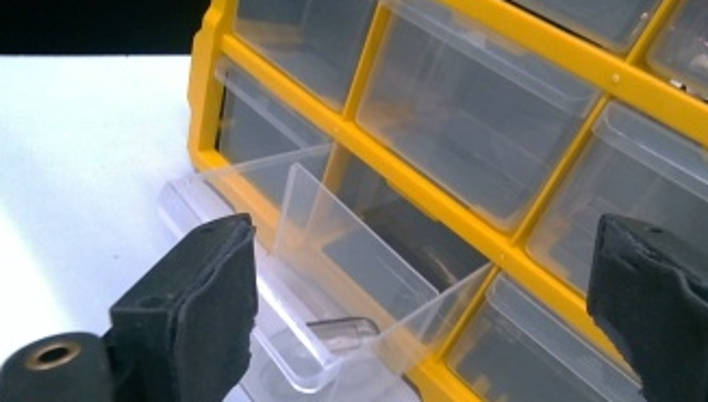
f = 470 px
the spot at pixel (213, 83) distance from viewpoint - 35.5 cm
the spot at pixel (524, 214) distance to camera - 22.1 cm
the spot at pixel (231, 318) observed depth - 8.3 cm
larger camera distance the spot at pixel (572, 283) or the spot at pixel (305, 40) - the spot at pixel (305, 40)
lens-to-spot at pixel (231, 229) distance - 9.1 cm
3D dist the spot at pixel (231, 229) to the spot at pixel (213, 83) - 29.1 cm
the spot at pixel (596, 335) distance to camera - 20.4 cm
